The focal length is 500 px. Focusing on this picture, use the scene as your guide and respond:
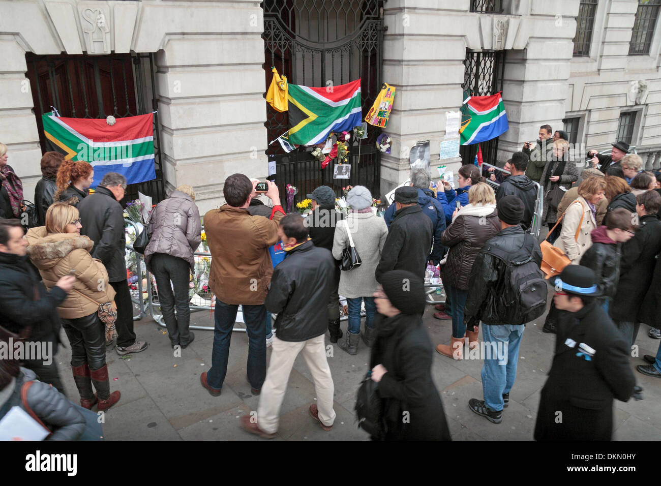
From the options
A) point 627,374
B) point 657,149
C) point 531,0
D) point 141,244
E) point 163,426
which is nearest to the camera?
point 627,374

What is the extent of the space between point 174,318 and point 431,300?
3571mm

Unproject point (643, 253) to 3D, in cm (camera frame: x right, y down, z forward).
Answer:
(336, 11, 534)

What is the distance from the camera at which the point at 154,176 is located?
8.68 m

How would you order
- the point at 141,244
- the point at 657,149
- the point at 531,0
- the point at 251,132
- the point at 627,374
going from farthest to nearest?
1. the point at 657,149
2. the point at 531,0
3. the point at 251,132
4. the point at 141,244
5. the point at 627,374

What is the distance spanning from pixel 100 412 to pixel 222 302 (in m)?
1.55

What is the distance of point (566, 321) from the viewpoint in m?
3.38

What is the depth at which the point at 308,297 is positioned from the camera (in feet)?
13.5

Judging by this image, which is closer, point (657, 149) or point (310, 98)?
point (310, 98)

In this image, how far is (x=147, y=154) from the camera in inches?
333

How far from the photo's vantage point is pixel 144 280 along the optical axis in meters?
7.05

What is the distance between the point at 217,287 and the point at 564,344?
2.98 m

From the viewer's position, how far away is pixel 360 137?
10547mm

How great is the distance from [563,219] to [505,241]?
7.10ft

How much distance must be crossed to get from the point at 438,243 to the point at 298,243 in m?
2.74

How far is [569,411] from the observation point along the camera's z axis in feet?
10.9

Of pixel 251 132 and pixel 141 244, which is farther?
pixel 251 132

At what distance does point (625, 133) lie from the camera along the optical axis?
1730 centimetres

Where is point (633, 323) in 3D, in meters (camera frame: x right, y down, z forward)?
(3.38, 0.89, 5.56)

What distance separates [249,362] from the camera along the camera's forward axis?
5043mm

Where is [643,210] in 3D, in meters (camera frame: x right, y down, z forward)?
(3.34, -0.34, 5.31)

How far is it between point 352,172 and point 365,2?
12.0ft
